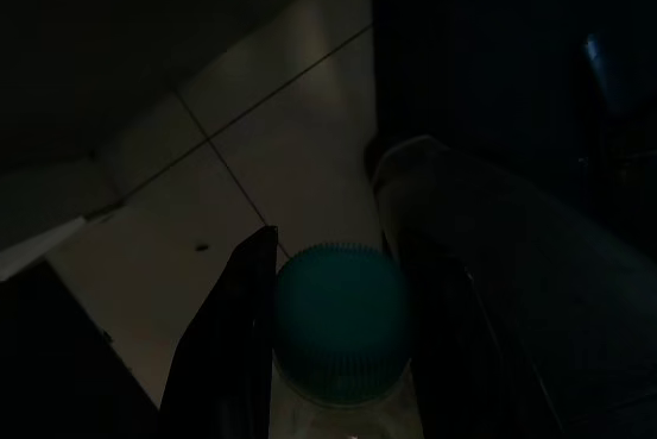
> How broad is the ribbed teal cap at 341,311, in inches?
1.0 inches
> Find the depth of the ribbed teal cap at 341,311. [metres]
0.087 metres
